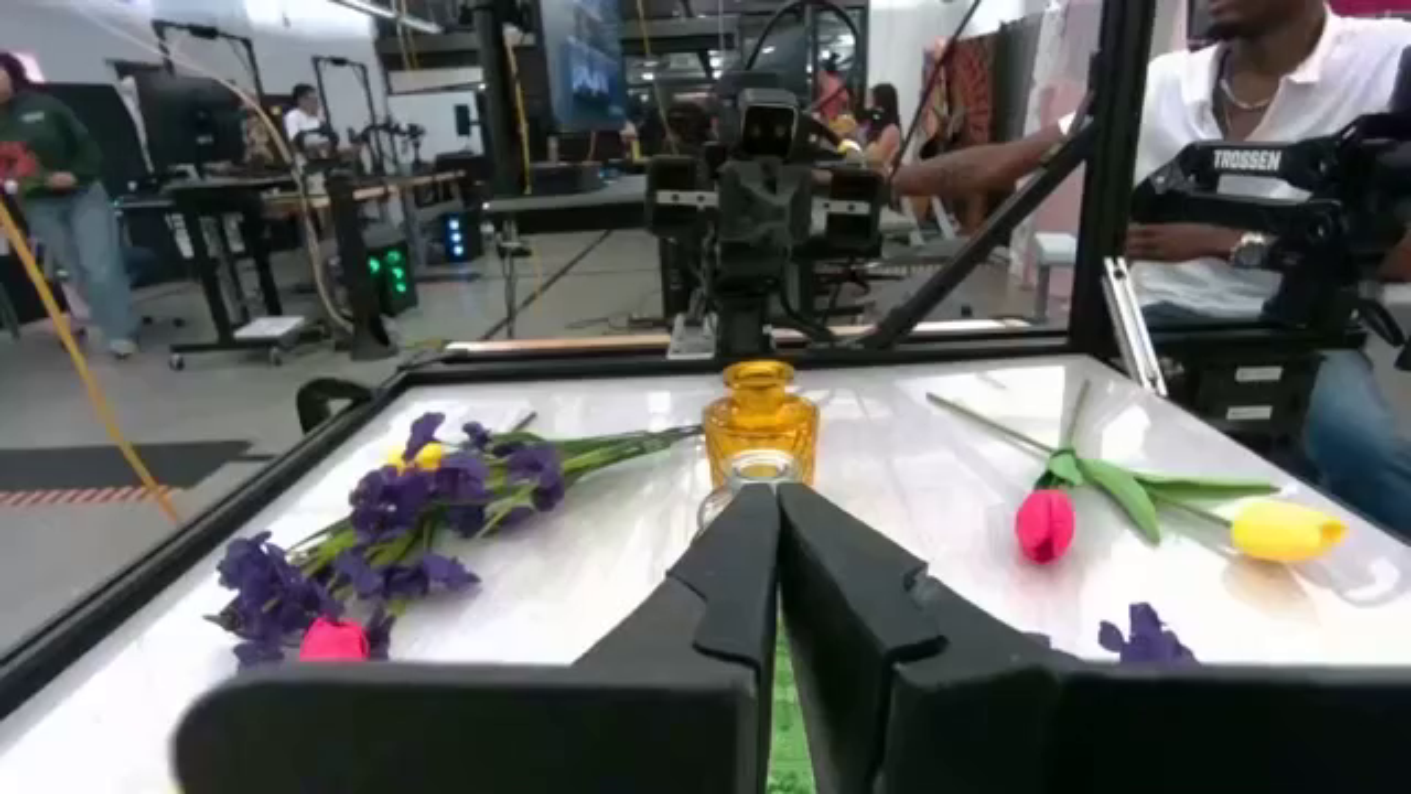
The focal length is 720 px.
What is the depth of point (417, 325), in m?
4.555
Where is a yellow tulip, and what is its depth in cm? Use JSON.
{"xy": [1282, 532], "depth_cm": 36.6}
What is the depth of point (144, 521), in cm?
240.2
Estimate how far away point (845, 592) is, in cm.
7.3
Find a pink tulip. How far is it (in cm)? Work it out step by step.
Pixel: (1046, 519)
Opposite edges: (1045, 490), (1045, 563)
Span in the image = 563 − 490 = 73 px
Physical span ≈ 4.2 cm
Distance = focal length × physical span ÷ span in the image = 720 × 4.2 ÷ 73 = 41.4 cm
